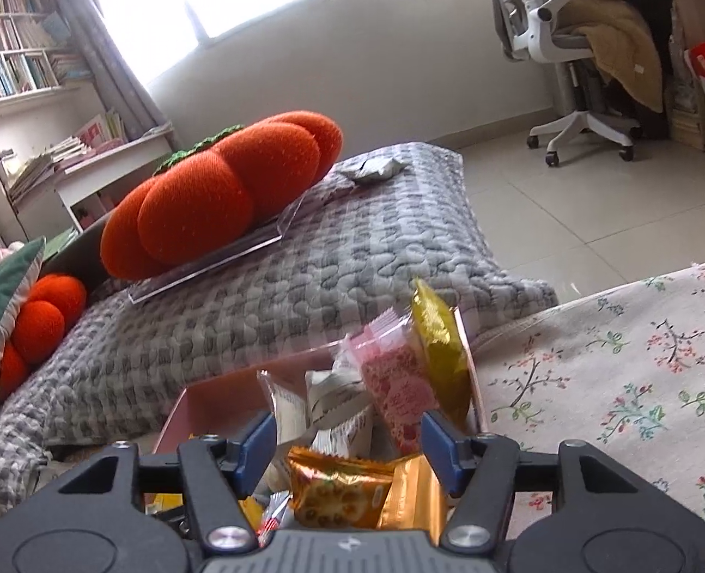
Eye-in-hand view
What distance is the orange packet at (x=338, y=486) from the camera at?
A. 8 centimetres
B. 16 centimetres
C. 74 centimetres
D. 35 centimetres

B.

What distance is the box at (x=221, y=396) from the camera at?
A. 114 centimetres
B. 34 centimetres
C. 62 centimetres

B.

What distance is point (x=54, y=80) from the camera at?
A. 141 centimetres
B. 329 centimetres
C. 215 centimetres
D. 92 centimetres

A.

